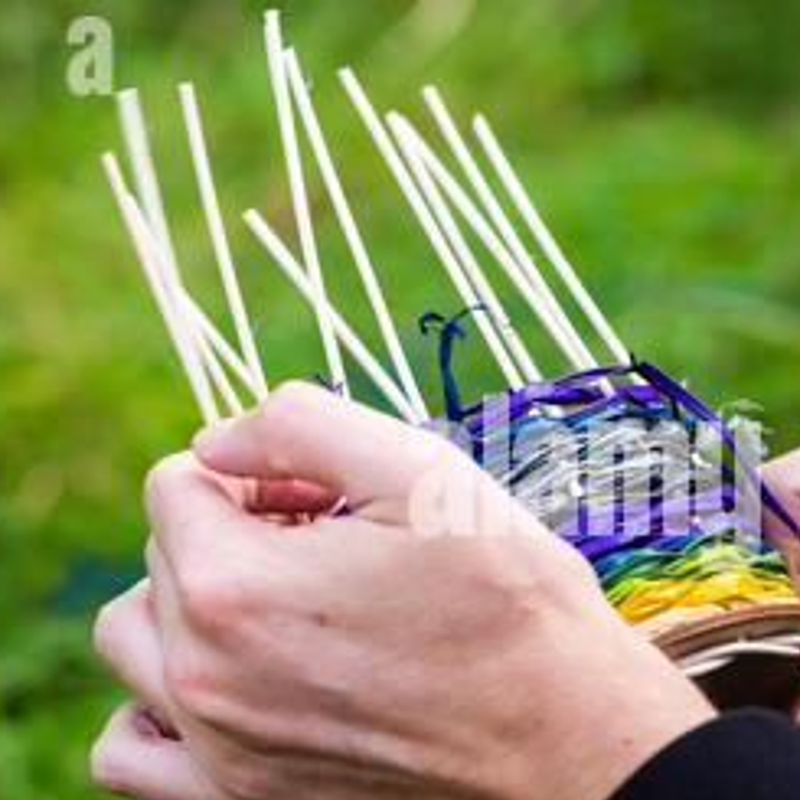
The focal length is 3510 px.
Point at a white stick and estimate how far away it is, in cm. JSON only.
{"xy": [351, 230], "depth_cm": 87.7}
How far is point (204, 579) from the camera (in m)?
0.72
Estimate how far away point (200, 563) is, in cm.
73.0
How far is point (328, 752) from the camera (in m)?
0.73
